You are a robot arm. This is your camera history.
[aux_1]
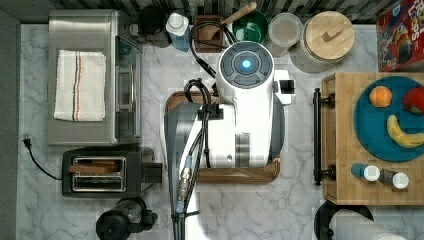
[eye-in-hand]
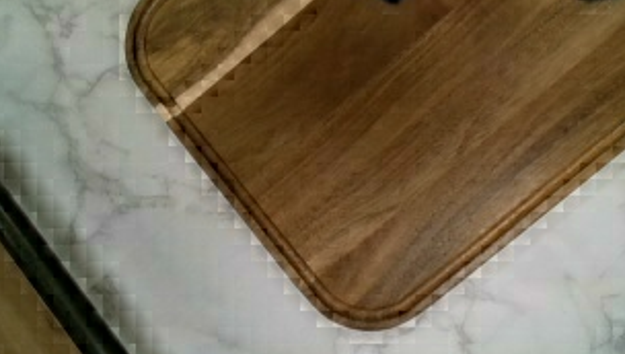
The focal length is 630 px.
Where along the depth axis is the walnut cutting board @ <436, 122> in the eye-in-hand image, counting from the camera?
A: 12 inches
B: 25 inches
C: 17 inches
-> C
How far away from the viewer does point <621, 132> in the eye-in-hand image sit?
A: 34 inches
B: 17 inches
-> B
